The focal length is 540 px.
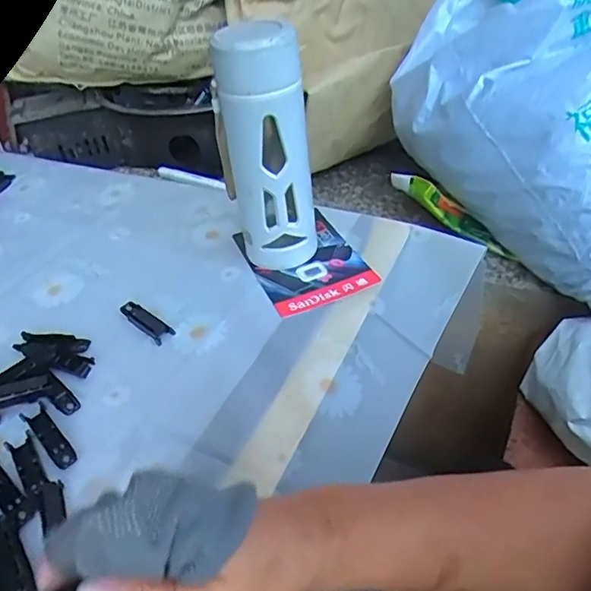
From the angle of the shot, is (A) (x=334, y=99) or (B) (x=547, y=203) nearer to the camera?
(B) (x=547, y=203)

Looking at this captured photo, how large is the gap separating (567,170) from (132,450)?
476 millimetres

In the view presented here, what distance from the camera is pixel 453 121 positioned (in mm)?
618

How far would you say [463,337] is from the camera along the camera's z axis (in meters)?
0.665

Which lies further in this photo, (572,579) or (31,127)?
(31,127)

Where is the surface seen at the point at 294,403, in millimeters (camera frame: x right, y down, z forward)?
(-1, 81, 405)

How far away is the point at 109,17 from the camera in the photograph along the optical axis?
27.93 inches

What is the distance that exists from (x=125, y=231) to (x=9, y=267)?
12.6cm

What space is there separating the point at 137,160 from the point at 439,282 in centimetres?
60.6

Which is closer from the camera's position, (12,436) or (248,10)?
(12,436)

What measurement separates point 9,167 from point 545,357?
712 mm

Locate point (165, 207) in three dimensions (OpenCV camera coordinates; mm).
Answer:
(-154, -104, 645)

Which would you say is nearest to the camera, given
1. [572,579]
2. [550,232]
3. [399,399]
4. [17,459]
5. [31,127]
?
[572,579]

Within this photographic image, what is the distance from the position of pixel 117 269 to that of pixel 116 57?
36.6 centimetres

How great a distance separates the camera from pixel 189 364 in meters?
0.449

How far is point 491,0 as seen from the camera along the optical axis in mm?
695

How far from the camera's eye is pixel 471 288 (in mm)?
647

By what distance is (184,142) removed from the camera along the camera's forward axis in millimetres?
877

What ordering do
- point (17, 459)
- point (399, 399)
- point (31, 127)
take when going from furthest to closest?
point (31, 127) → point (399, 399) → point (17, 459)

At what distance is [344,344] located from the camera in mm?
444

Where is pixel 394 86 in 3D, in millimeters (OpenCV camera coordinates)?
(128, -270, 702)

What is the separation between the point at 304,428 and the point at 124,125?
26.65 inches

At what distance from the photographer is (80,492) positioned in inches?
14.43
